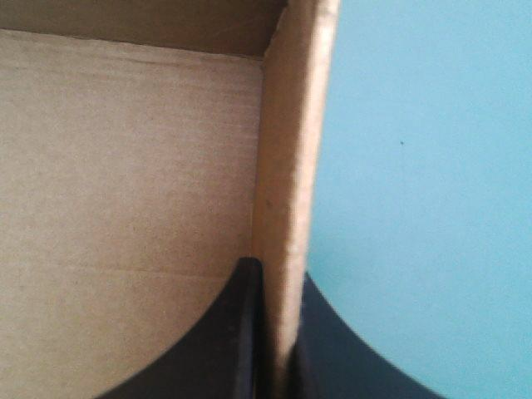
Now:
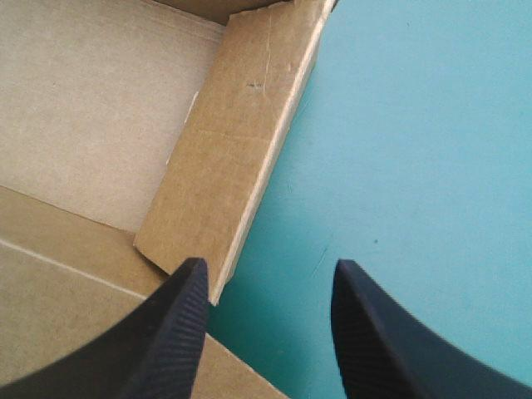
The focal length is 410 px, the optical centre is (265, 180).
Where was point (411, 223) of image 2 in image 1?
out of view
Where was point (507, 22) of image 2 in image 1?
out of view
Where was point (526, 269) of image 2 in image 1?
out of view
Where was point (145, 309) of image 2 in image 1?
on the gripper
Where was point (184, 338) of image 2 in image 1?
on the gripper
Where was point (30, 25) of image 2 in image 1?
out of view
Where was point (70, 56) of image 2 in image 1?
out of view
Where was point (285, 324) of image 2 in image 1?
out of view
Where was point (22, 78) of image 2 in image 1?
out of view
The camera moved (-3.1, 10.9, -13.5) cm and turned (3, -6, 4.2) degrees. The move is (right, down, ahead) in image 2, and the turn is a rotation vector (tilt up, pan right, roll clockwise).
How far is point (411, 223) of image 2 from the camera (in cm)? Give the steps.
Same point in image 1: out of view, so can't triangulate
Depth by eye ≈ 30.6 cm
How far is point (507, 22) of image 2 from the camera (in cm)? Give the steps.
Same point in image 1: out of view, so can't triangulate
Depth by eye ≈ 31.4 cm
